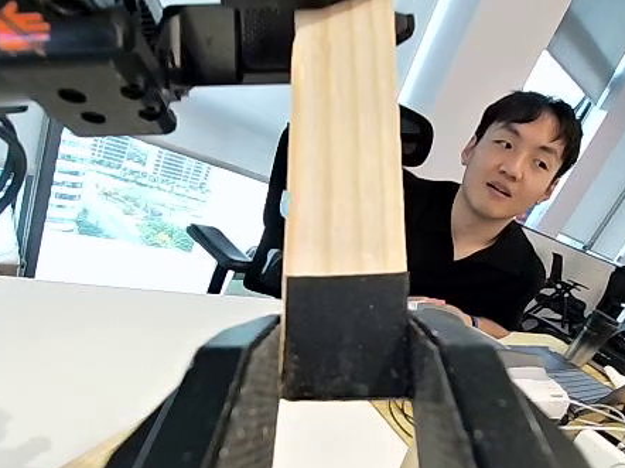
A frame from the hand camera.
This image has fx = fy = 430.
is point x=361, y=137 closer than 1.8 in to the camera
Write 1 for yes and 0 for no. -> 0
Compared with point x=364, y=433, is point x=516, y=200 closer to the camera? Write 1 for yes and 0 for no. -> 0
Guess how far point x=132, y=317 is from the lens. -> 21.5 in
